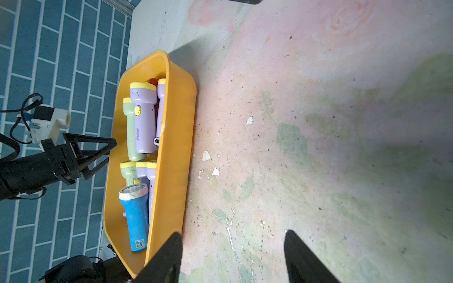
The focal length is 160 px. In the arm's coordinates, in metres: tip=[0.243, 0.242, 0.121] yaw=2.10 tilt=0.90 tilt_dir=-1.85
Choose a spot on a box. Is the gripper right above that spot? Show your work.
Box: pixel (174, 137)
Going straight down, the gripper lands at: (294, 206)
Error right in the picture: about -0.162 m
Error up in the picture: about 0.084 m
Picture right, in the arm's axes = (cos(yaw), sin(yaw)) = (cos(2.10), sin(2.10)) = (-0.505, 0.863)
Picture up, in the arm's axes = (-sin(yaw), cos(yaw)) = (-0.863, -0.505)
Move = error right * picture right + error up * picture up = -0.162 * (-0.505, 0.863) + 0.084 * (-0.863, -0.505) = (0.009, -0.182) m
New position = tip + move = (0.243, 0.242) + (0.009, -0.182) = (0.252, 0.060) m
Distance to move = sqrt(0.009^2 + (-0.182)^2) = 0.182 m
Lined up (within 0.02 m)? 0.182 >= 0.02, so no
